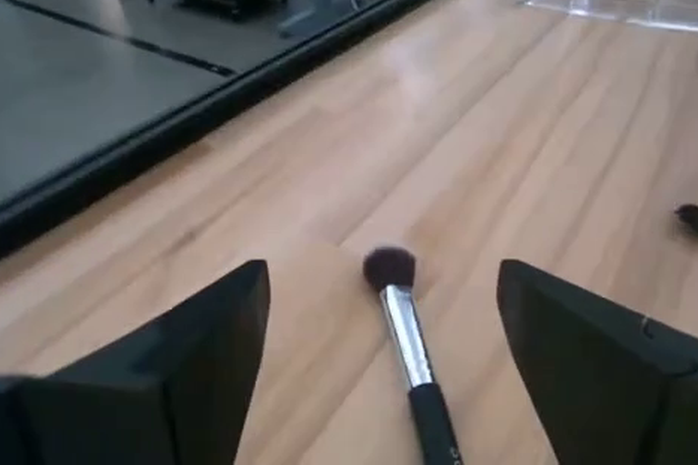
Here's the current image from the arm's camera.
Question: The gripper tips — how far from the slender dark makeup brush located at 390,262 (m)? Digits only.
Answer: 0.107

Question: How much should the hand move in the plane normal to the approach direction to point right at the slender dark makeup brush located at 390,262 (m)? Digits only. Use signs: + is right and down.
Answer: [0.011, 0.044]

